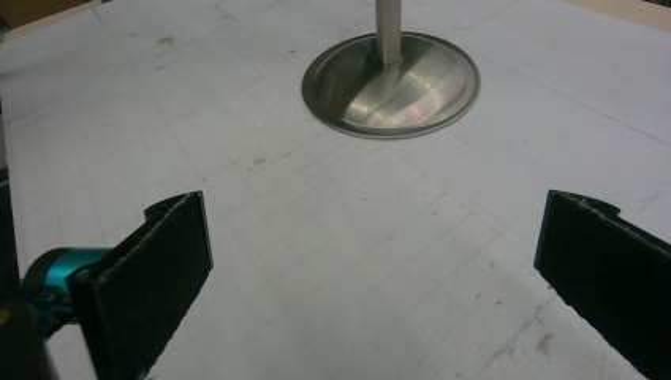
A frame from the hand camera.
[request] what depth is the surface at (617, 140) at
a) 15.1cm
b) 22.4cm
c) 10.1cm
d) 33.5cm
[reply] b
[request] Say how much deeper the surface at (231, 187) sits than the surface at (597, 344).
a) 1.8cm
b) 0.8cm
c) 8.3cm
d) 3.9cm
[reply] c
[request] distance from camera to the surface at (375, 168)?
a) 23.4cm
b) 81.6cm
c) 12.5cm
d) 43.7cm
[reply] a
[request] Find the distance between the surface at (375, 78) and the camera.
a) 28.5cm
b) 16.3cm
c) 49.9cm
[reply] a
[request] is the surface at (255, 106) nearer to camera compared to the surface at (606, 301)
a) Yes
b) No
[reply] b
